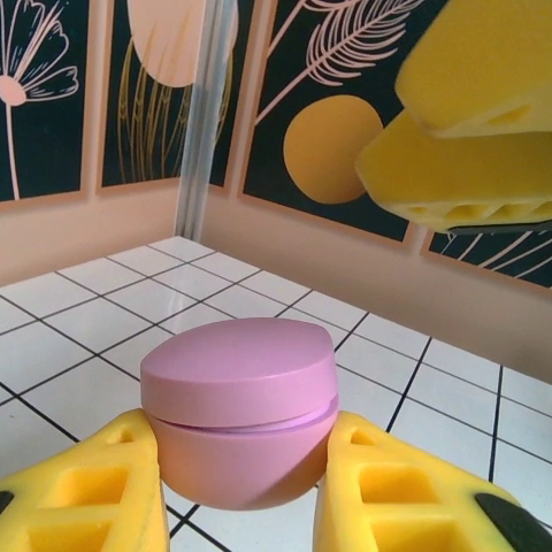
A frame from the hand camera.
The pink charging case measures 34 millimeters across.
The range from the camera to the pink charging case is 74 millimeters.
